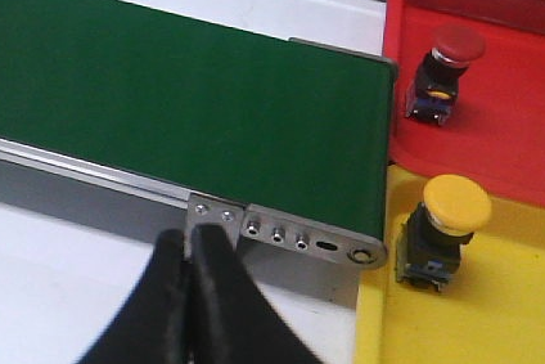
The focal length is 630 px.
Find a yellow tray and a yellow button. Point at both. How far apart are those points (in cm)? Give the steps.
Yellow tray: pixel (501, 350), depth: about 38.0 cm
Yellow button: pixel (458, 203), depth: about 35.7 cm
Gap in the image plane: about 9.7 cm
Depth gap = 38.0 - 35.7 = 2.3 cm
Straight-line distance = sqrt(gap in the image plane^2 + depth gap^2) = sqrt(9.7^2 + 2.3^2) = 10.0 cm
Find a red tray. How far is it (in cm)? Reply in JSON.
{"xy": [521, 133], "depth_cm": 50.5}
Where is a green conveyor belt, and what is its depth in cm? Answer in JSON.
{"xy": [215, 109], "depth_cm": 40.6}
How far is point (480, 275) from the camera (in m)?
0.413
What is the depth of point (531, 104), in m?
0.529
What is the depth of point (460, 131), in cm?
50.0
